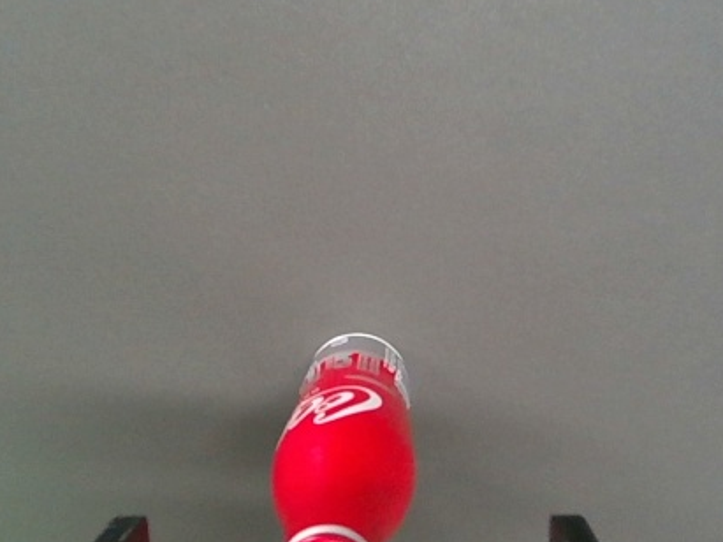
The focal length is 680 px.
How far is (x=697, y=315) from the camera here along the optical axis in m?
0.349

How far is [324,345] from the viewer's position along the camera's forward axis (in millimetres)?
352

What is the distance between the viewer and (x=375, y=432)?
0.764 feet

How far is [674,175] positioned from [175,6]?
258 millimetres

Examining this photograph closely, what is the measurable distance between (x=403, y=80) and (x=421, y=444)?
0.190 meters

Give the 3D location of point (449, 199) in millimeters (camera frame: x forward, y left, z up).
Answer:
(341, -44, 36)

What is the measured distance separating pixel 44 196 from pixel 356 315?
0.551 ft

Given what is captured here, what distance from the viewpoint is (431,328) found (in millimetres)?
352

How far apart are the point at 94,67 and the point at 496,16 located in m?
0.196

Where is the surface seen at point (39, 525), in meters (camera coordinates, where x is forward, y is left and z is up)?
(0.378, 0.180, -0.142)

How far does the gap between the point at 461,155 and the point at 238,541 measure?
0.796ft

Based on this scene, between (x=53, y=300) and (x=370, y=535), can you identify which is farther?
(x=53, y=300)

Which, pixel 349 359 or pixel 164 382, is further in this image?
pixel 164 382

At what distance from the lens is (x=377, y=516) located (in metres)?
0.207

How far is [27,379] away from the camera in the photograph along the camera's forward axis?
364 mm

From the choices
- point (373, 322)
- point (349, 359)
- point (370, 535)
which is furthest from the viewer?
point (373, 322)

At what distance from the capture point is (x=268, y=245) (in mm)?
347

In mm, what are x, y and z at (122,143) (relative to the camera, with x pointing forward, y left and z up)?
(341, 118, 63)

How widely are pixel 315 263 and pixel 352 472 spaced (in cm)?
15.3

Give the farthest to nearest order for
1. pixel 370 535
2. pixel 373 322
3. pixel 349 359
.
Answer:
pixel 373 322 > pixel 349 359 > pixel 370 535

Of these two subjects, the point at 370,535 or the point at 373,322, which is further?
the point at 373,322

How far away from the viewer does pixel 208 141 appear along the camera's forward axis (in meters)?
0.340

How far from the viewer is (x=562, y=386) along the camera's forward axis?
35.7 centimetres
